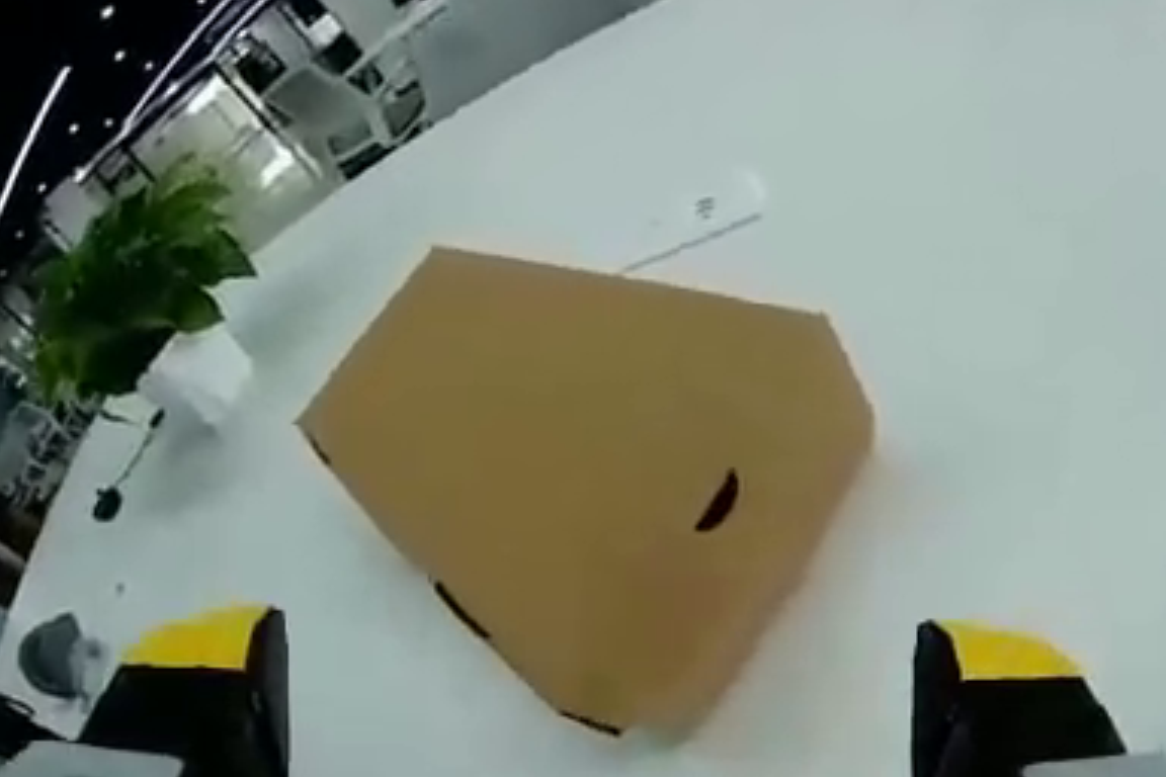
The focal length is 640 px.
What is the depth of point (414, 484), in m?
0.274
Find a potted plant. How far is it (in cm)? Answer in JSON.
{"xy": [126, 311], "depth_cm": 61.0}
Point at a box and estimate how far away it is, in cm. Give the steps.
Pixel: (611, 462)
Endpoints: (464, 617), (706, 294)
Apparent size = √((706 − 464)² + (617 − 294)²) = 404 px
Actual size ≈ 15.1 cm
Distance from the camera = focal length × actual size ÷ apparent size = 640 × 15.1 ÷ 404 = 23.9 cm
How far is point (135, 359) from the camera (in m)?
0.643
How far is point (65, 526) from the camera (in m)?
0.976
